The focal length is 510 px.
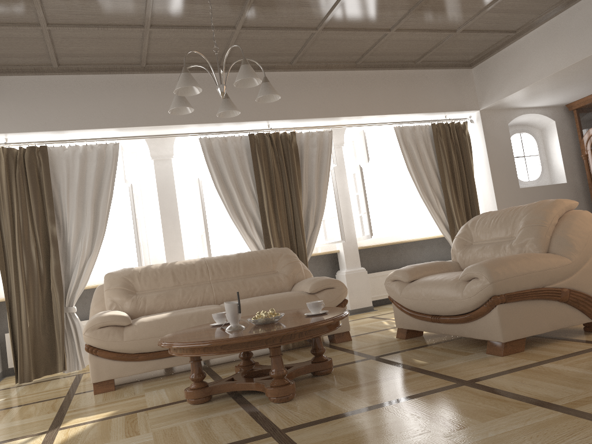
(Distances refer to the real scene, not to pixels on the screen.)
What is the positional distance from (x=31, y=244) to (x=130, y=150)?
168cm

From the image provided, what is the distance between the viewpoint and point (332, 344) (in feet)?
14.0

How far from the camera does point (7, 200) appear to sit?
188 inches

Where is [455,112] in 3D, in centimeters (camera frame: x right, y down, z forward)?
(202, -139, 649)

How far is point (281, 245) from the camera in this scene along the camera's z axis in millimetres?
5547

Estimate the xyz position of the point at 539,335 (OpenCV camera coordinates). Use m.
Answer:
(1.63, 0.76, 3.43)

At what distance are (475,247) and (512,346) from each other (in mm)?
1056

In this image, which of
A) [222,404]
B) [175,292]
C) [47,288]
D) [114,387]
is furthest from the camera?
[47,288]

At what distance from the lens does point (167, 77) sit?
5.32 metres

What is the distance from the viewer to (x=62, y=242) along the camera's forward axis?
503 cm

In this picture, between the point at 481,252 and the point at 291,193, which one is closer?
the point at 481,252

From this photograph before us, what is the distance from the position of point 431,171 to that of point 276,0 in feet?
10.1

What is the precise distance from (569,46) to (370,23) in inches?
82.2

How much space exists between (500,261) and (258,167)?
3.12 meters

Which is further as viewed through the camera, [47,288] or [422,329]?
[47,288]

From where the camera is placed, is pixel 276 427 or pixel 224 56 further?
pixel 224 56

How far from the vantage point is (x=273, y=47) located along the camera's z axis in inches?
204

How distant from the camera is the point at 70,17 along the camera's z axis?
4.06 meters

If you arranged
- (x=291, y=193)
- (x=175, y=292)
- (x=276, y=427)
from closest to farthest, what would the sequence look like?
(x=276, y=427)
(x=175, y=292)
(x=291, y=193)

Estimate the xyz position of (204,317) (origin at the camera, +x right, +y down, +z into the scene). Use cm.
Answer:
(-70, 74, 396)

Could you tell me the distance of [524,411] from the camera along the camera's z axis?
2.04 meters

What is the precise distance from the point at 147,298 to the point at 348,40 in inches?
127

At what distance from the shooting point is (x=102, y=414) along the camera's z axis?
120 inches
